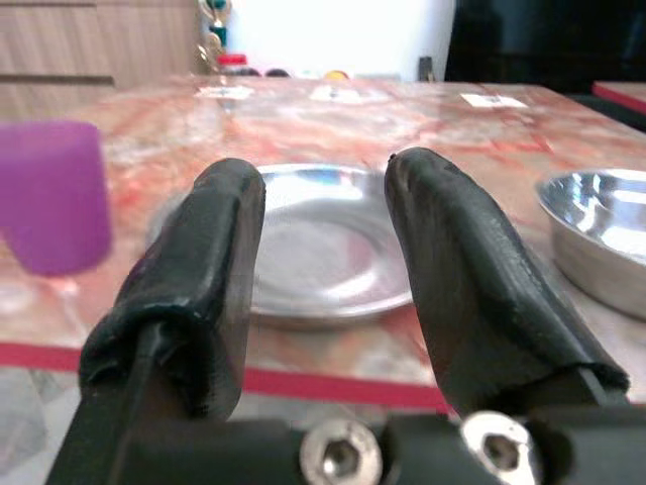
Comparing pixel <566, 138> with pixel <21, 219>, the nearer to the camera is pixel <21, 219>.
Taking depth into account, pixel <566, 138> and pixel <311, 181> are 0.419 m apart.
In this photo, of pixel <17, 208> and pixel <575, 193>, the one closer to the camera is pixel <17, 208>.
